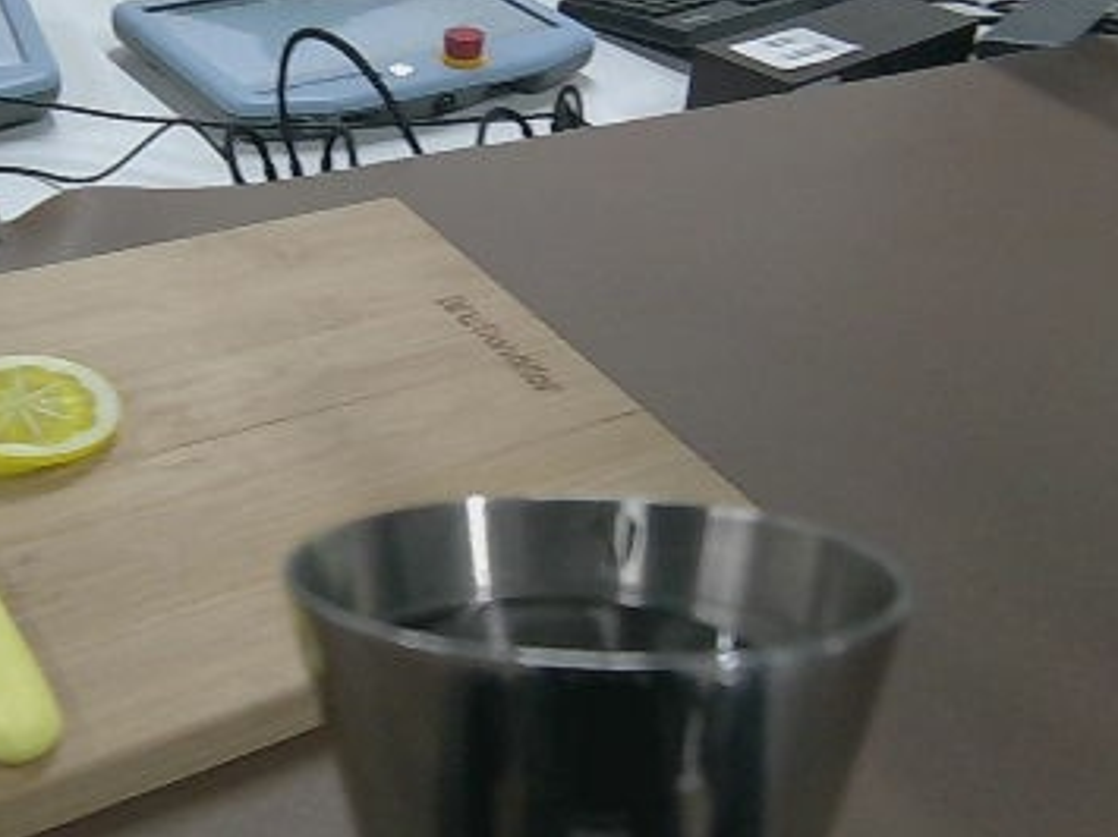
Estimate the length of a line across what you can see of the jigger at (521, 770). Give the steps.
Physical size: about 3.5 cm
Endpoints: (341, 770), (848, 770)
Size in pixels = 848 - 341 = 507 px
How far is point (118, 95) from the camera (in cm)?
98.7
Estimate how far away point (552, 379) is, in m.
0.500
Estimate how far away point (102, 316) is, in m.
0.514
